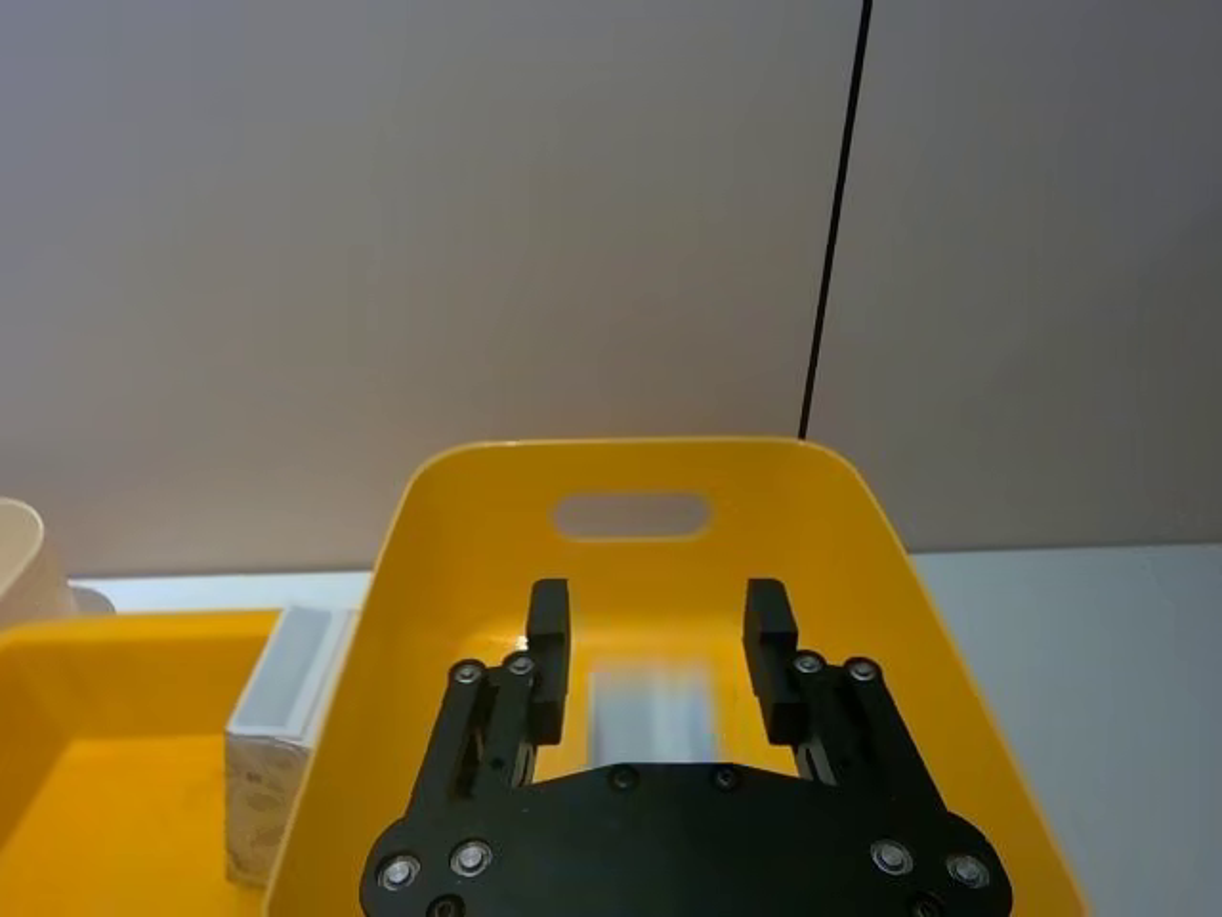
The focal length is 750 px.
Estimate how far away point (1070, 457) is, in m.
0.427
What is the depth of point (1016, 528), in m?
0.456
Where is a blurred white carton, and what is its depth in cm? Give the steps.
Pixel: (650, 709)
Edge pixels: (589, 716), (715, 716)
Apparent size = 715 − 589 = 126 px
Real size ≈ 6.3 cm
Distance = focal length × real size ÷ apparent size = 750 × 6.3 ÷ 126 = 37.5 cm
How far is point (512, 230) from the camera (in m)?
0.345
